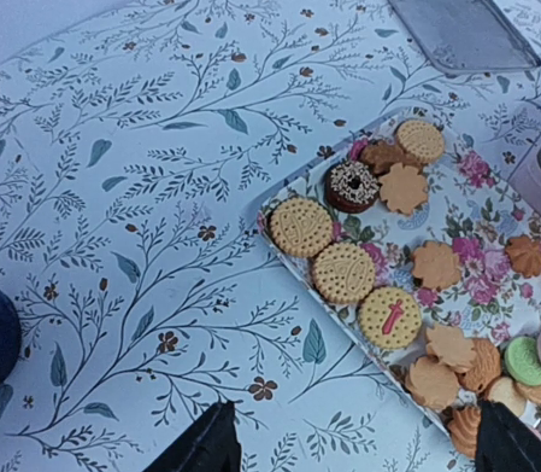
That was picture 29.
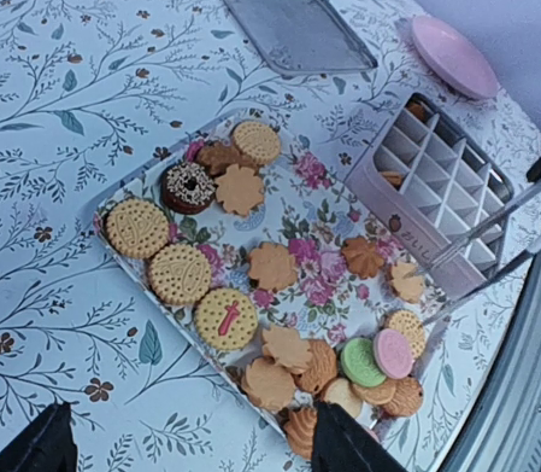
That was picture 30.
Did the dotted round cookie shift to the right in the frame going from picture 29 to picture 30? No
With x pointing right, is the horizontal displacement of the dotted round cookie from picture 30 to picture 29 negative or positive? Positive
